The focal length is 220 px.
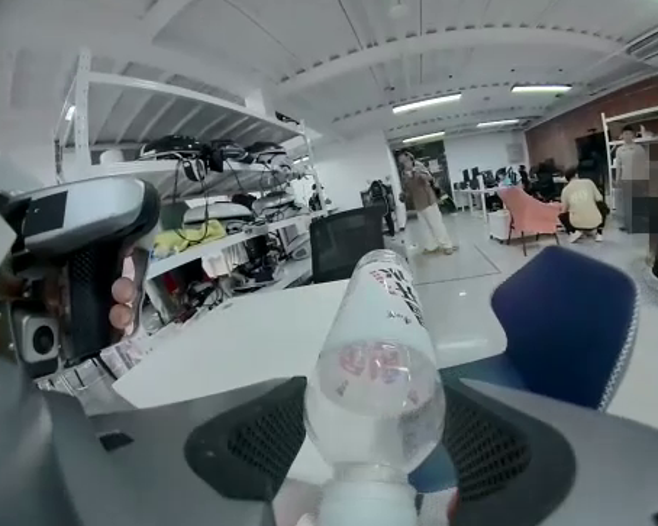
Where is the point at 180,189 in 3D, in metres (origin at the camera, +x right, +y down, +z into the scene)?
(-0.997, -0.487, 1.342)

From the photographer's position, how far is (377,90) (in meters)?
3.223

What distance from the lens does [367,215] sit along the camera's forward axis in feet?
4.099

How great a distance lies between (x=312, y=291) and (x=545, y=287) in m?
0.700

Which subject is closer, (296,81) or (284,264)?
(284,264)

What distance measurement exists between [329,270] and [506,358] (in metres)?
1.022

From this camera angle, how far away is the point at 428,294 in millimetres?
1981

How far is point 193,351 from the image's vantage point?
593 mm

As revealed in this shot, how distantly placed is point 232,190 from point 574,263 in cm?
223.6

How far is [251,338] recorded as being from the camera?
1.887 ft

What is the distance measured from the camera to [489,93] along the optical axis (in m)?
3.100

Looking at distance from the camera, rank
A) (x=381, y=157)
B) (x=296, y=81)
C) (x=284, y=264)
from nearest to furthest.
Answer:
(x=284, y=264), (x=296, y=81), (x=381, y=157)

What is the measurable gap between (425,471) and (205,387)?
53.0 cm

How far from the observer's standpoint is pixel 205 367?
49.4cm

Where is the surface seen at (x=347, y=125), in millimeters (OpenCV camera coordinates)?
(310, -3127, 4555)

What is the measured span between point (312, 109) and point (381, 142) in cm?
202.8

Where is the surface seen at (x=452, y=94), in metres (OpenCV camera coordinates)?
(1.888, -2.833, 2.737)

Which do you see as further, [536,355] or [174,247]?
[174,247]

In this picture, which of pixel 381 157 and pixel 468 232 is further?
pixel 381 157

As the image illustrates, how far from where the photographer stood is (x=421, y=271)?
260.5cm

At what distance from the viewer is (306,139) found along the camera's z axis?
2185 mm

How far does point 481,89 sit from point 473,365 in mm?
5097

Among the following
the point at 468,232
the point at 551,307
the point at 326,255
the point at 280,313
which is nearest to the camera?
the point at 551,307
